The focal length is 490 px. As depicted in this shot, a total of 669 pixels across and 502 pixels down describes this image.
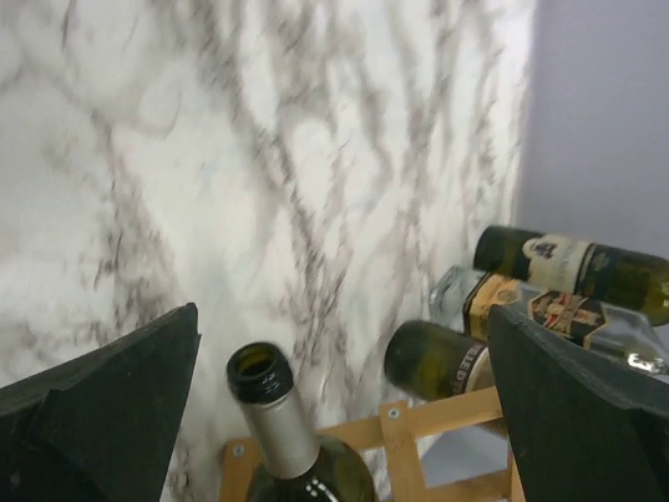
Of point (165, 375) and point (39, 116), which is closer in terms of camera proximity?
point (165, 375)

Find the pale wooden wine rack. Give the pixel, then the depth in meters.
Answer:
[439, 415], 0.326 meters

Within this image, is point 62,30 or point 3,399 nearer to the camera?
point 3,399

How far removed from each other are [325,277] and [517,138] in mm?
359

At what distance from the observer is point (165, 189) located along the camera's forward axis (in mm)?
256

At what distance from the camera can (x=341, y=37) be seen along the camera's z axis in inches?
12.82

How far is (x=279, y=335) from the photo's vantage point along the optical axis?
0.347 m

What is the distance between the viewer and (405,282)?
1.521ft

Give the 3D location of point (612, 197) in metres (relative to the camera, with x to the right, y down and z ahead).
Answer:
(0.339, -0.065, 0.575)

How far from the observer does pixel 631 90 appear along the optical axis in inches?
20.78

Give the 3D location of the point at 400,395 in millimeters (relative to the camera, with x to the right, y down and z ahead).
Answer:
(70, 152, 508)

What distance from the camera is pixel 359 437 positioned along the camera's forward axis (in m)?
0.323

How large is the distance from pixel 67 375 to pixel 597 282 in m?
0.503

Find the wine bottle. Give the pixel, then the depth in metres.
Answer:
[307,481], 0.247 metres

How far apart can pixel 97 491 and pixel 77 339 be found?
16.5 centimetres

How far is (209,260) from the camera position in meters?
0.287

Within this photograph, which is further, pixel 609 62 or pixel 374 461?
pixel 609 62

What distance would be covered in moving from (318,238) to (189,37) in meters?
0.157

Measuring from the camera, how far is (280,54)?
0.291 meters
